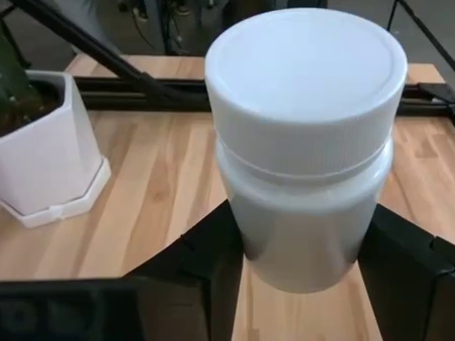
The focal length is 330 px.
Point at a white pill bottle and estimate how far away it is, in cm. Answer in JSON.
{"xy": [306, 70], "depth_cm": 5.4}
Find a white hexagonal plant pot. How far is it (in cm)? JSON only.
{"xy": [39, 166], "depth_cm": 34.0}
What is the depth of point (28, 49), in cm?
232.0
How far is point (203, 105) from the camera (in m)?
0.559
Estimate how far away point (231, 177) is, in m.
0.064
